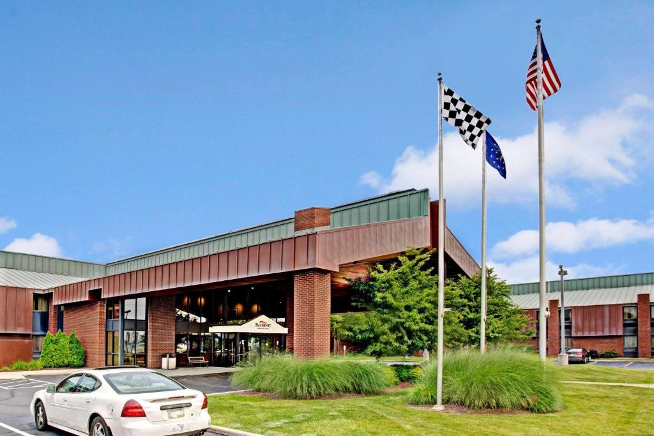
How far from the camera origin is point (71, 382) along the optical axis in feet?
41.1

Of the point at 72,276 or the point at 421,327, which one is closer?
the point at 421,327

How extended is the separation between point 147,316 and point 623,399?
26.2 m

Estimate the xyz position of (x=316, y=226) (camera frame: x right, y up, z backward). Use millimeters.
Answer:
(-420, -356, -24250)

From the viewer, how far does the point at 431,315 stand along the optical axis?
23969mm

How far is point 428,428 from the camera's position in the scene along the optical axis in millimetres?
12453

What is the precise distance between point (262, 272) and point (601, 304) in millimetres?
50939

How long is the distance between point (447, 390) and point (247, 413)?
5.15 m

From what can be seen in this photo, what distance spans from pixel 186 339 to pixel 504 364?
24238mm

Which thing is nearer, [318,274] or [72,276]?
[318,274]

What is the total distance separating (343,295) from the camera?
34344mm

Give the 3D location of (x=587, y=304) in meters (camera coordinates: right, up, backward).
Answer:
(27.23, -9.06, -63.53)

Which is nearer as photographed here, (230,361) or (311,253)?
(311,253)

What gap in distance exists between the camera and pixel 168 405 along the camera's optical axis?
10.7 metres

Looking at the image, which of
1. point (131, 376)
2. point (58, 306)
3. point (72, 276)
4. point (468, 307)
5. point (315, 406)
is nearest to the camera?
point (131, 376)

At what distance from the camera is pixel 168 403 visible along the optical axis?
10.7m

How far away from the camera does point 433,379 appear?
16234 mm

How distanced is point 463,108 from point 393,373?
9.33 meters

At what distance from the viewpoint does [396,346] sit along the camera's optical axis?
22.6m

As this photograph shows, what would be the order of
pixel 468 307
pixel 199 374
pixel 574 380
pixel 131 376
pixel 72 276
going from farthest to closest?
1. pixel 72 276
2. pixel 468 307
3. pixel 199 374
4. pixel 574 380
5. pixel 131 376

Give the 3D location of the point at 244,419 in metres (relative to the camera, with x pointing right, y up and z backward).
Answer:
(-1.86, -4.58, -13.80)

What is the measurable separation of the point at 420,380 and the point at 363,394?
6.95ft

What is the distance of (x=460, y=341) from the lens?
30812 millimetres
